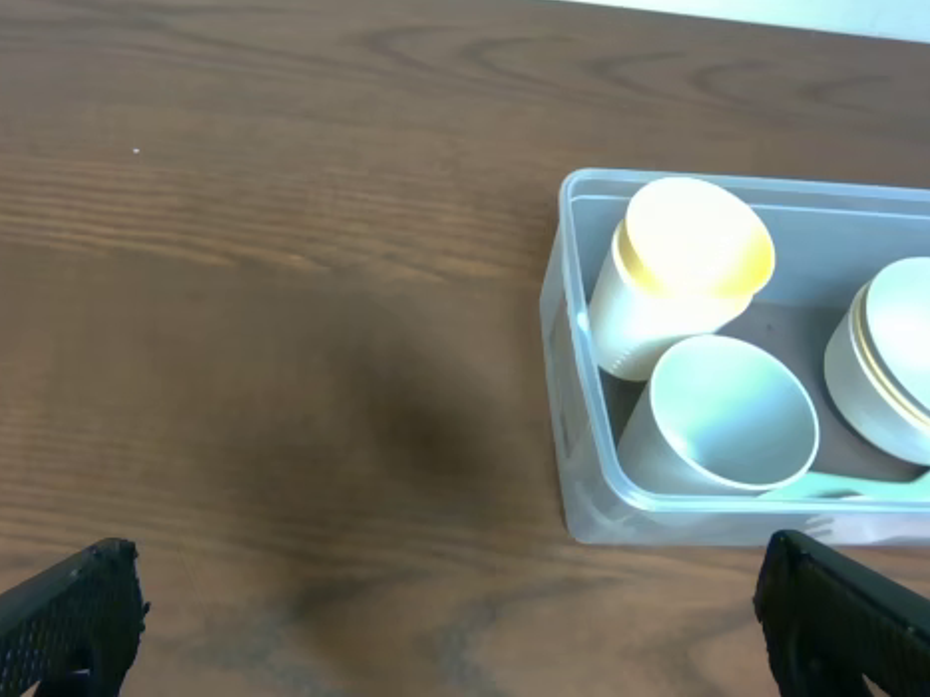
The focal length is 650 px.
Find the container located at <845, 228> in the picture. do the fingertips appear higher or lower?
Lower.

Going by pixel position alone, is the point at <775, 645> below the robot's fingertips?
Yes.

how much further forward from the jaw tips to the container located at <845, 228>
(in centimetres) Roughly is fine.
Around 30 cm.

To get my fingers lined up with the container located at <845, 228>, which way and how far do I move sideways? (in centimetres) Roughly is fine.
24 cm right.

